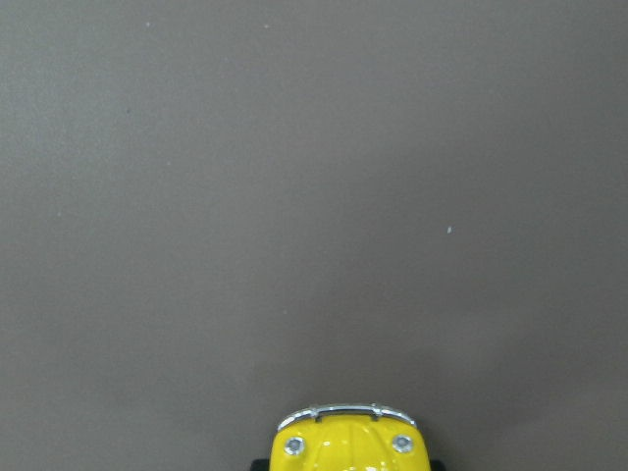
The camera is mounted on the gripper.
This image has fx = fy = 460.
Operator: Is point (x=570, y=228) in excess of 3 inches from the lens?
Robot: yes
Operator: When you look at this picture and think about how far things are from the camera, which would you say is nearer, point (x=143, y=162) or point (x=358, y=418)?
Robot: point (x=358, y=418)
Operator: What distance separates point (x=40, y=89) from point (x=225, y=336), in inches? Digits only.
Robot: 4.6
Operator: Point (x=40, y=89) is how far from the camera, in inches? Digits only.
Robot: 6.8
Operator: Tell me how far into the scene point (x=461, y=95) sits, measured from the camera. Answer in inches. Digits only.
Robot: 6.7
